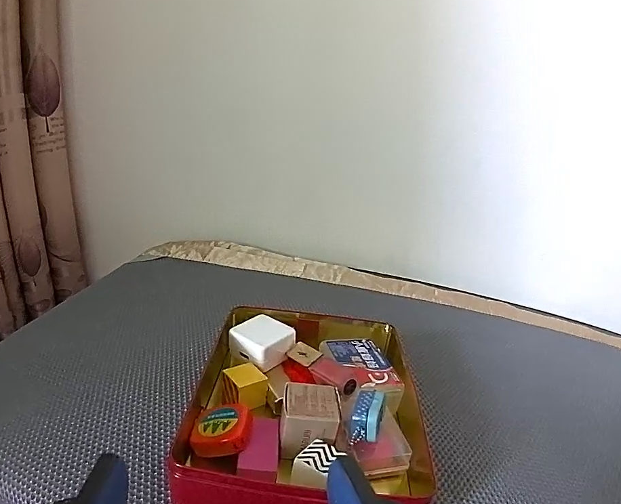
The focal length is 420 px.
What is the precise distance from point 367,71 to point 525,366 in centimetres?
49.6

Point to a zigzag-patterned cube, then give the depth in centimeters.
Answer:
(317,461), 26.5 centimeters

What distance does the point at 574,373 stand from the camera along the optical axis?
0.477 metres

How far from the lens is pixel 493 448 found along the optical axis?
0.336 meters

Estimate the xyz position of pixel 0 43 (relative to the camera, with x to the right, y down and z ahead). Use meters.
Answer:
(-0.557, -0.464, 0.580)

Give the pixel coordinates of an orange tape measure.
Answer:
[222,429]

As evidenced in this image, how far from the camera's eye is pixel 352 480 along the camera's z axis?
0.096m

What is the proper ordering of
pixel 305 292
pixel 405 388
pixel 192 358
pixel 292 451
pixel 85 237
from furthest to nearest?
pixel 85 237 → pixel 305 292 → pixel 192 358 → pixel 405 388 → pixel 292 451

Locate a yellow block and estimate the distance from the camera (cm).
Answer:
(245, 381), 34.5 cm

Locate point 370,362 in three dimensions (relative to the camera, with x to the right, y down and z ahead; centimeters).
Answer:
(6.0, 10.4, 39.4)

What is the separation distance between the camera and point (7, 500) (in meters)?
0.217

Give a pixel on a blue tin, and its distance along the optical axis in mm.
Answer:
(364, 414), 289 mm

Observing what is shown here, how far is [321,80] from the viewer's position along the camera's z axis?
66.3 centimetres

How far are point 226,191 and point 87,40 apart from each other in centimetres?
45.8

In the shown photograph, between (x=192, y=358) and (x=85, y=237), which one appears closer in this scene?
(x=192, y=358)

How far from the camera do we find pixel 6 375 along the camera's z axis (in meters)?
0.346

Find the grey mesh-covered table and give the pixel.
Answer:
(70, 382)

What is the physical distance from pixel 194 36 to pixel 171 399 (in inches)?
25.00

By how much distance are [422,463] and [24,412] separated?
1.157 feet

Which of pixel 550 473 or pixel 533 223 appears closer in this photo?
pixel 550 473

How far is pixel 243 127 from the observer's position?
0.716 meters

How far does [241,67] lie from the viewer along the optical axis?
0.682m

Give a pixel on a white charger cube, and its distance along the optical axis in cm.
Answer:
(259,341), 37.9 cm
